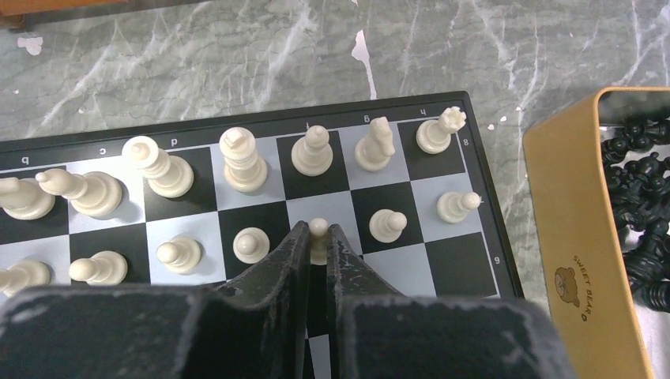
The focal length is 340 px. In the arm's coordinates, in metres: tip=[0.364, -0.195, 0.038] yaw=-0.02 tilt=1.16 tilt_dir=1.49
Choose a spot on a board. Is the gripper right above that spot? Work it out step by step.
Board: at (447, 258)
Going straight down, the gripper lands at: (314, 239)
Offset right in the image ≈ 0.064 m
Offset up in the image ≈ -0.010 m
Image right, in the arm's axes = (cos(yaw), sin(yaw)) = (cos(-0.02), sin(-0.02)) = (1.000, -0.020)
Image up, in the arm's axes = (-sin(yaw), cos(yaw)) = (0.020, 1.000)
Move = offset right * image right + offset up * image up = 0.064 * (1.000, -0.020) + (-0.010) * (0.020, 1.000) = (0.064, -0.011) m
Target = tip + move = (0.364, -0.195) + (0.064, -0.011) = (0.428, -0.206) m
Distance to move = sqrt(0.064^2 + (-0.011)^2) = 0.065 m
Lined up (within 0.02 m)? 0.065 >= 0.02, so no
